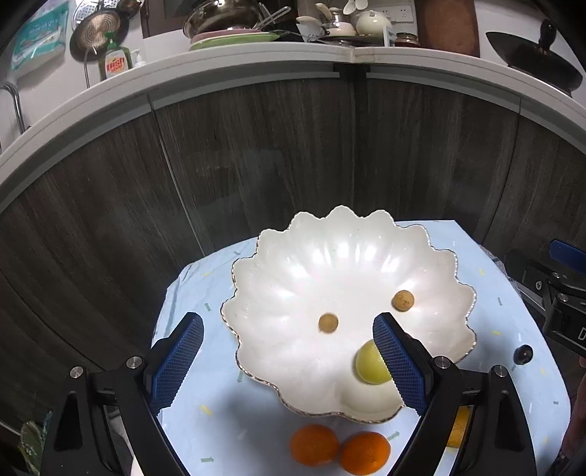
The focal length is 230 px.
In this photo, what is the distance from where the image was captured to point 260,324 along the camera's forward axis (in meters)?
0.251

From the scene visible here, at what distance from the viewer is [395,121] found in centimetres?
43.3

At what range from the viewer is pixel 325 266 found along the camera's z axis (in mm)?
330

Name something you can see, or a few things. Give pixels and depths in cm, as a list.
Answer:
- yellow-green fruit (369, 363): 18.7 cm

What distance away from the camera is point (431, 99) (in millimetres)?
334

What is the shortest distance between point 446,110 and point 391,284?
348 millimetres

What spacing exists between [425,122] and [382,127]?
11.3 centimetres

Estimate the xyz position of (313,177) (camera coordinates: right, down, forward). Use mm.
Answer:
(49, -142, 531)

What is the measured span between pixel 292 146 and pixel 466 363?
1.564ft

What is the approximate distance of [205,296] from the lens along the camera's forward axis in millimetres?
316

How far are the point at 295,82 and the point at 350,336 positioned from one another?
44.3cm

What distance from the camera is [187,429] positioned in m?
0.167

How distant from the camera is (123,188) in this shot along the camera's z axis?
0.282 m

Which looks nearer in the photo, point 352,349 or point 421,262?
point 352,349

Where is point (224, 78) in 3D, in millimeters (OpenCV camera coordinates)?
(-109, -261, 300)

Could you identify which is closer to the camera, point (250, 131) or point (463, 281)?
point (463, 281)

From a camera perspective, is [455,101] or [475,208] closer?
[455,101]

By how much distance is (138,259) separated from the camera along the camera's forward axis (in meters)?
0.348
